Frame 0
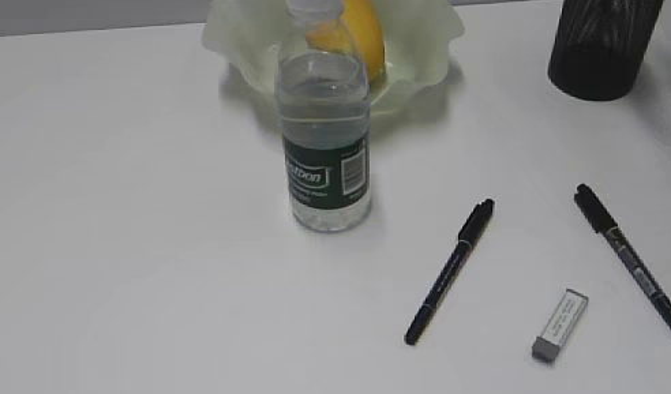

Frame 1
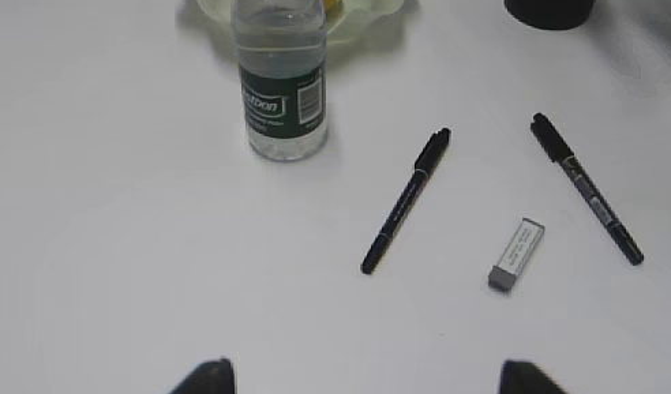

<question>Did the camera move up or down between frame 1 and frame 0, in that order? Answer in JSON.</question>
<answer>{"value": "up"}</answer>
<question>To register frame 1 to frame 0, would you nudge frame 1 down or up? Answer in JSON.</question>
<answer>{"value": "down"}</answer>
